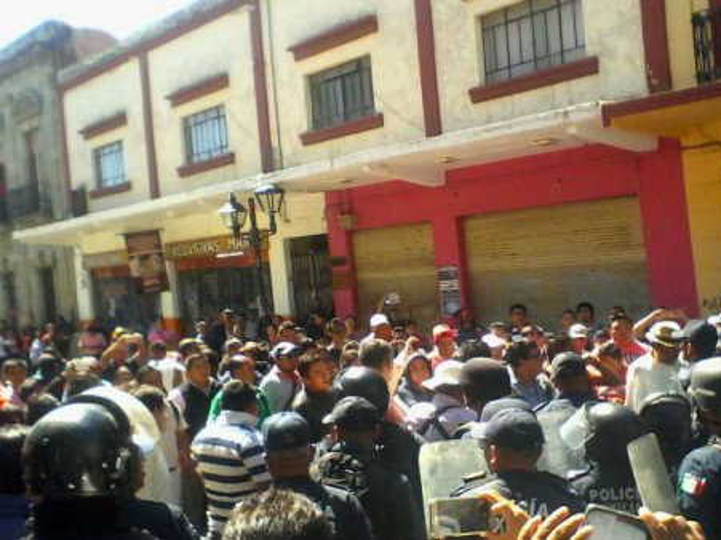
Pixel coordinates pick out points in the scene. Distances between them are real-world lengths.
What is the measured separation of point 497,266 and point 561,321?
52.7 inches

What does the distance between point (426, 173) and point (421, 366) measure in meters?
6.25

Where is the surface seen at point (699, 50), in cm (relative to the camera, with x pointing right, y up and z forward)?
(369, 239, 932)

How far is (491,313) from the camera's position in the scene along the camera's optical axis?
12.2 metres

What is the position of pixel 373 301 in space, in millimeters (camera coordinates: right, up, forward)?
(206, -498, 13936)

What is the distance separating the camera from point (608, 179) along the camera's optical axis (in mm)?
10498

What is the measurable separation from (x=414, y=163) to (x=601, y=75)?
279 cm

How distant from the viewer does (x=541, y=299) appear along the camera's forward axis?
11.5 metres

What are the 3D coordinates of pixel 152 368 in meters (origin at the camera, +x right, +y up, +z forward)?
(-1.53, -0.73, 6.53)

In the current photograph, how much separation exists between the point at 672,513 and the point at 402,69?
424 inches

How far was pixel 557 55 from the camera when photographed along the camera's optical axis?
10861mm

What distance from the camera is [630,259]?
413 inches

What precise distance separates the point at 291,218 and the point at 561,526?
13.2 m

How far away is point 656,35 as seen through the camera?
9739mm

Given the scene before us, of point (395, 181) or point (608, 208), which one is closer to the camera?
point (608, 208)

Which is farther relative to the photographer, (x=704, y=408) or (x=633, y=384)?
(x=633, y=384)

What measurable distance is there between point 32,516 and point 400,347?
6592 mm

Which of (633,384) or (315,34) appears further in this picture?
(315,34)

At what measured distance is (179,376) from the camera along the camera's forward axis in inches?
307

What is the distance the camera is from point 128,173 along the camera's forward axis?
1838cm

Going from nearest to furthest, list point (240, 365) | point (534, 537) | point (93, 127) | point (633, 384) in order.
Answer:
point (534, 537) → point (633, 384) → point (240, 365) → point (93, 127)

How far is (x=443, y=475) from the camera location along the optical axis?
10.5ft

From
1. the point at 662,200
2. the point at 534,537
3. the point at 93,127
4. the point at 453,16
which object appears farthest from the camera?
the point at 93,127
